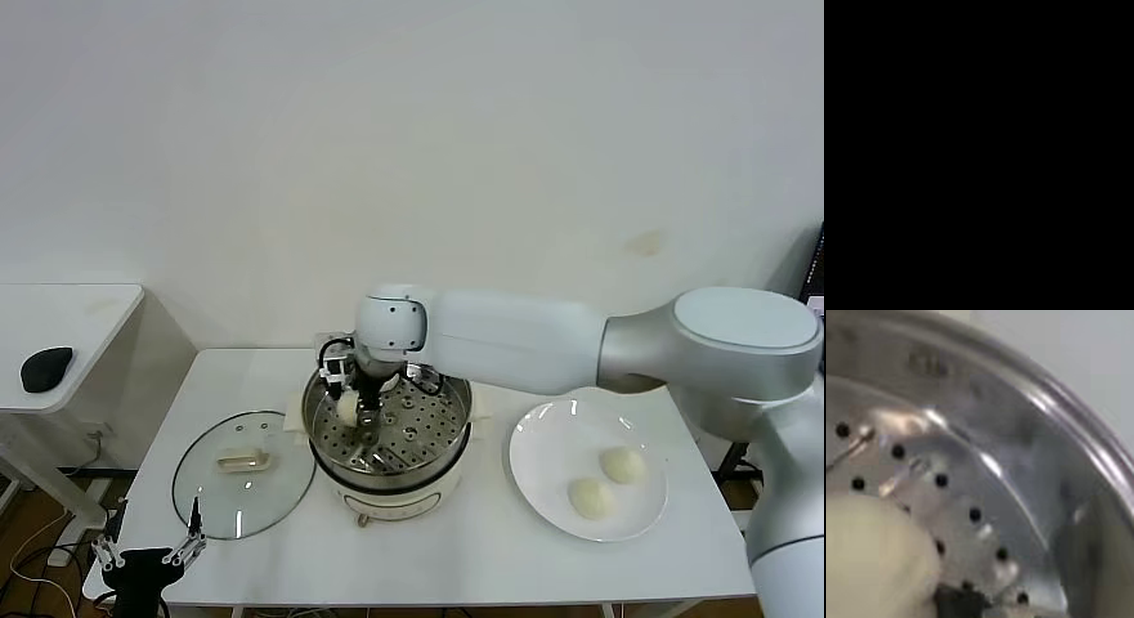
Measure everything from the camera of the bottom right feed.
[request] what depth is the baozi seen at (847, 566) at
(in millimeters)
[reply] About 214 mm
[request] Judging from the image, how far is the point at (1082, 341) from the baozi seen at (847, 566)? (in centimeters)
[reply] About 37.2 cm
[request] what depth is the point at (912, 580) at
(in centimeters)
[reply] About 22.2 cm
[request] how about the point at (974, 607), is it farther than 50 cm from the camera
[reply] No
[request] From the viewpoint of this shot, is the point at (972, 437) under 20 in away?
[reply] Yes
